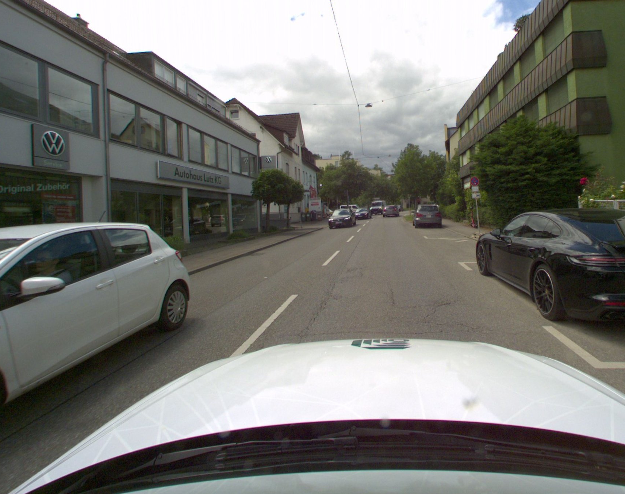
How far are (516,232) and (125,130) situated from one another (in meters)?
19.3

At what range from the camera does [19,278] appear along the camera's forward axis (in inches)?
133

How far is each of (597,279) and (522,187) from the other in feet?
38.4

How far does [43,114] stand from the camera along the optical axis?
39.1 feet

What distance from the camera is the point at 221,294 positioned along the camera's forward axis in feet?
23.5

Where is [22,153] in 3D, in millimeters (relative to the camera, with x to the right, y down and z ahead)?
(-7935, -2657, 11307)

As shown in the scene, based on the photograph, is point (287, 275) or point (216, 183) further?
point (216, 183)

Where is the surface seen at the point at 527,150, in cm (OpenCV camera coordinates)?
(887, -385, 1297)

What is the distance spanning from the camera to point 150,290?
15.6 feet

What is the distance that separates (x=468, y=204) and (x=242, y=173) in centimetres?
1599

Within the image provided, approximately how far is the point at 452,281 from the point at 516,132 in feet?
34.8

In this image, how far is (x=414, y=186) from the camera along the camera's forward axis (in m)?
32.4

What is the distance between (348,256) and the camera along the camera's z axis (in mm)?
10730

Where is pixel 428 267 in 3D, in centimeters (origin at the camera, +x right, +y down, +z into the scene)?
(276, 48, 809)

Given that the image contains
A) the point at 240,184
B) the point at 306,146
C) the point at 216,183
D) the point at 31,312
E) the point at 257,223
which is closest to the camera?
the point at 31,312

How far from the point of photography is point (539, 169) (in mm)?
12870

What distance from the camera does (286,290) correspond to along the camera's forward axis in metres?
6.82

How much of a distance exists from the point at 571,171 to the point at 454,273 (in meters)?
9.36

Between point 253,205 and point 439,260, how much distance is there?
22.5m

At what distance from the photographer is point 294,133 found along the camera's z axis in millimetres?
40358

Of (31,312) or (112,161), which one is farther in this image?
(112,161)

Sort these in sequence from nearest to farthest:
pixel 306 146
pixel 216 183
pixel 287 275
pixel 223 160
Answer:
pixel 287 275 → pixel 216 183 → pixel 223 160 → pixel 306 146

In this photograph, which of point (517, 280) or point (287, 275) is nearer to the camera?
point (517, 280)
